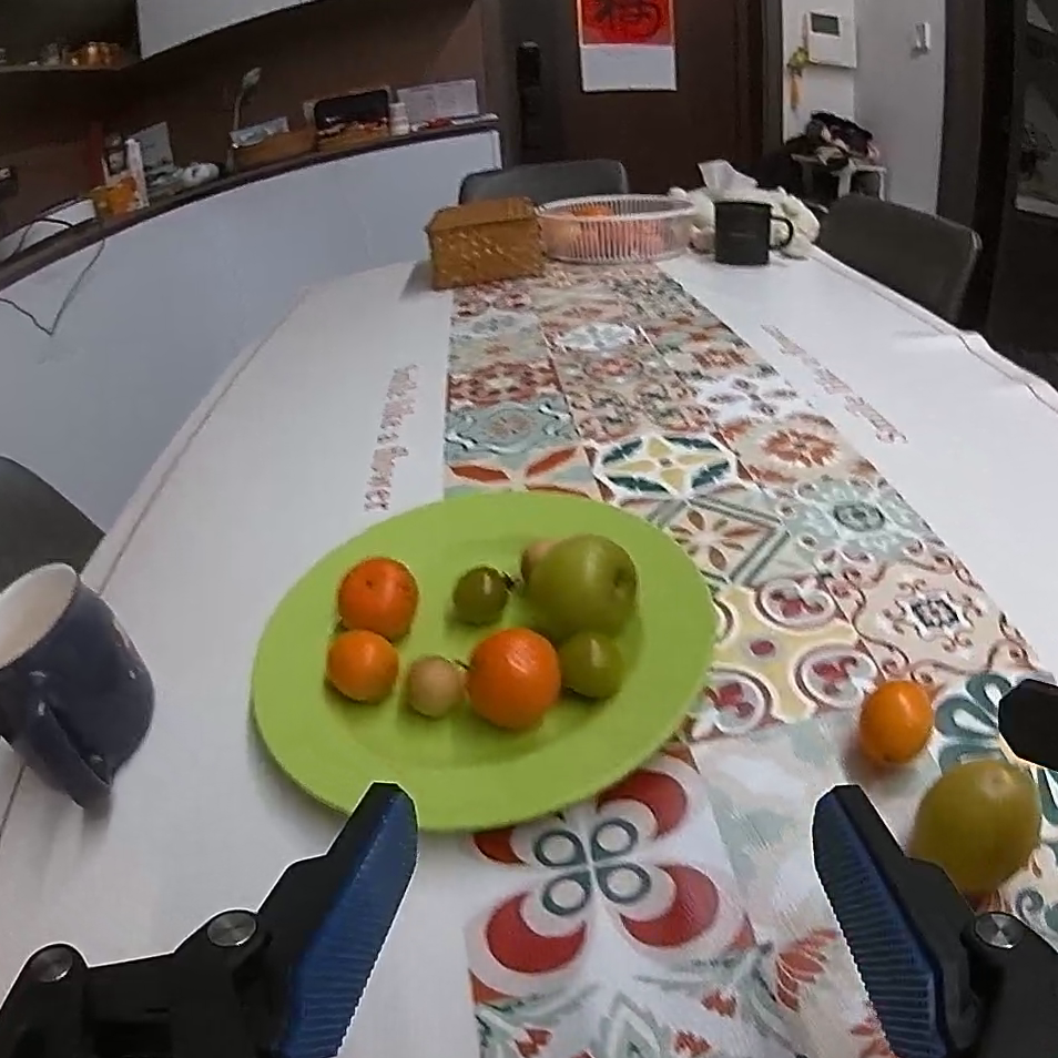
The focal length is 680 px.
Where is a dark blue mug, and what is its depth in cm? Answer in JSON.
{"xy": [70, 688], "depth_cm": 23.5}
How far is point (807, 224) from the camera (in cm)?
95.5
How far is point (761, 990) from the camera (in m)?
0.199
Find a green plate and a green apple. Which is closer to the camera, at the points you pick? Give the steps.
Green plate: pixel (470, 773), depth ≈ 25.7 cm
Green apple: pixel (581, 588), depth ≈ 28.8 cm
Compare the depths: 25.7 < 28.8
Closer: green plate
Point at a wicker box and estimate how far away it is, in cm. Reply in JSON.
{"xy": [484, 242], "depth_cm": 81.9}
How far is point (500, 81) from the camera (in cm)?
162.8
